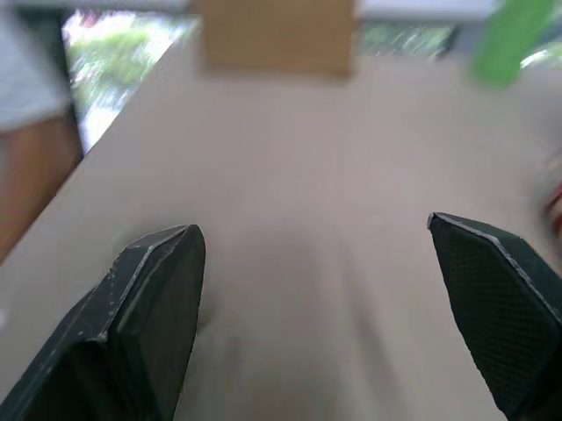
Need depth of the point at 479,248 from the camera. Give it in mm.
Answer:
75 mm
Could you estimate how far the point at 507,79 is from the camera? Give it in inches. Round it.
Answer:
18 in
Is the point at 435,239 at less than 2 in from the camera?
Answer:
no
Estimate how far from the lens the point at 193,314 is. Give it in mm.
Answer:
86 mm
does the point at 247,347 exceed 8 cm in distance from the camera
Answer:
yes
